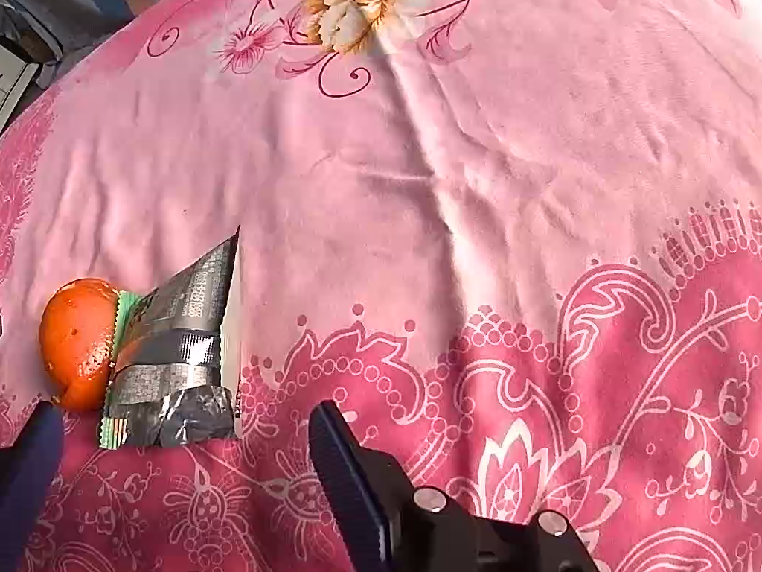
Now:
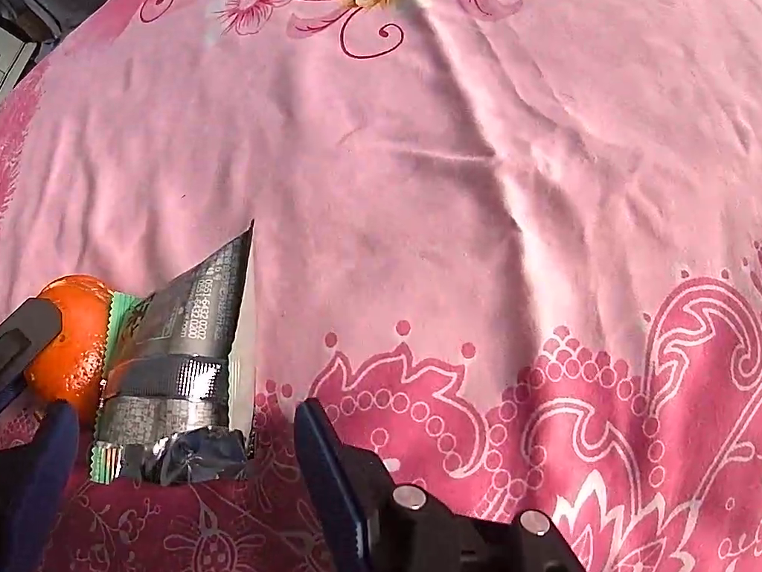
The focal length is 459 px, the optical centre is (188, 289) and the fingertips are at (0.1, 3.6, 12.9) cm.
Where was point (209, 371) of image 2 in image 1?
[205, 342]
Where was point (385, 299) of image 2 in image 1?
[345, 288]
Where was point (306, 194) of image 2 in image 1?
[286, 209]
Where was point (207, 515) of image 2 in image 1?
[200, 473]
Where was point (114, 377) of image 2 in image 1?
[124, 356]
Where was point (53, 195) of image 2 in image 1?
[67, 209]
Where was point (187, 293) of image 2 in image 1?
[186, 283]
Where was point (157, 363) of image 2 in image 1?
[163, 337]
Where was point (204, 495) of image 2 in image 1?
[198, 456]
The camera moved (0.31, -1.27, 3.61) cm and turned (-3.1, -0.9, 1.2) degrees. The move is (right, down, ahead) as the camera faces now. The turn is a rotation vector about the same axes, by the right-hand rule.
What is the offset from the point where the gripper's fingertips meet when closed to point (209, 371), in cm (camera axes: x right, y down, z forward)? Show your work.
Same point in image 1: (205, 342)
Lens distortion: small
Without the rotation = (205, 342) rotated by (3.1, 0.9, -1.2) degrees = (213, 317)
Disparity in y = 317 − 371 = -54 px
Pixels from centre = 317 − 289 = 28 px
Depth = (focal length × move down − pixels from centre × move ahead) ÷ disparity = (459 × (-1.27) − 28 × 3.61) ÷ (-54) = (-582.93 − 101.08) ÷ (-54) = -684.01 ÷ (-54) = 12.7 cm
Right of the camera = (x − centre x) × depth ÷ focal length = (209 − 188) × 12.7 ÷ 459 = 0.6 cm
Down from the camera = (y − centre y) × depth ÷ focal length = (371 − 289) × 12.7 ÷ 459 = 2.3 cm
From the fingertips = (right, down, depth) − fingertips = (0.6, 2.3, 12.7) − (0.1, 3.6, 12.9) = (0.5, -1.3, -0.2) cm
Is that point where the fingertips would close? maybe
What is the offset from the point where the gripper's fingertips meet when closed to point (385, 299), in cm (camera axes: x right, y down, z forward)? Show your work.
Same point in image 1: (345, 288)
Lens distortion: small
Without the rotation = (345, 288) rotated by (3.1, 0.9, -1.2) degrees = (353, 260)
Disparity in y = 260 − 299 = -39 px
Pixels from centre = 260 − 289 = -29 px
Depth = (focal length × move down − pixels from centre × move ahead) ÷ disparity = (459 × (-1.27) − (-29) × 3.61) ÷ (-39) = (-582.93 − (-104.69)) ÷ (-39) = -478.24 ÷ (-39) = 12.3 cm
Right of the camera ≈ 5.7 cm
Down from the camera ≈ 0.3 cm
From the fingertips = (right, down, depth) − fingertips = (5.7, 0.3, 12.3) − (0.1, 3.6, 12.9) = (5.6, -3.3, -0.6) cm
Is that point where the fingertips would close? no
